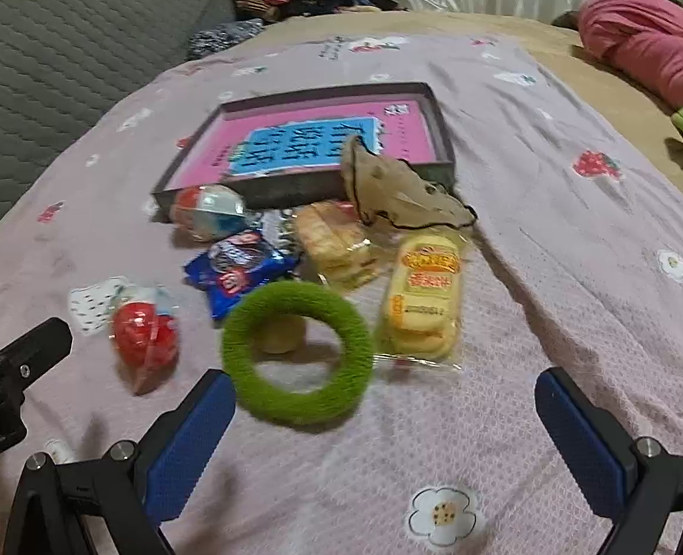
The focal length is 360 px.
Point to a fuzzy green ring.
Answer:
[297,353]

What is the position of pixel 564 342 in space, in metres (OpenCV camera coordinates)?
(0.131, 0.040, 0.181)

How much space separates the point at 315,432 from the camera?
0.17 m

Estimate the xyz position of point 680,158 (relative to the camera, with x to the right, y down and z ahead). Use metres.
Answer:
(0.489, -0.174, 0.327)

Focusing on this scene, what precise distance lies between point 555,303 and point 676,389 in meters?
0.10

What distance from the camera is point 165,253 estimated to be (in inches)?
12.07

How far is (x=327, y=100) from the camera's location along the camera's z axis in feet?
1.54

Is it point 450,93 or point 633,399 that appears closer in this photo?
point 633,399

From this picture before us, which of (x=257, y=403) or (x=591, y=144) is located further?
(x=591, y=144)

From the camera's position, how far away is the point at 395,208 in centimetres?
23.4

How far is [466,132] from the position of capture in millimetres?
382

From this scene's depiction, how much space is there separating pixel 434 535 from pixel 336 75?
63.3 cm

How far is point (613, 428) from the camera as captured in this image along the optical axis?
0.205 ft

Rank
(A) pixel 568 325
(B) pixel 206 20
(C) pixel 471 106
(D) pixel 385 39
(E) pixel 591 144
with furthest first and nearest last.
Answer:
(B) pixel 206 20 → (D) pixel 385 39 → (C) pixel 471 106 → (E) pixel 591 144 → (A) pixel 568 325

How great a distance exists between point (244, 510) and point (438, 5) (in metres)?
2.72

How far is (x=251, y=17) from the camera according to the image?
1.42 m

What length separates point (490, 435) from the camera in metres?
0.16

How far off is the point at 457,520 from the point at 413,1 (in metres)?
2.66
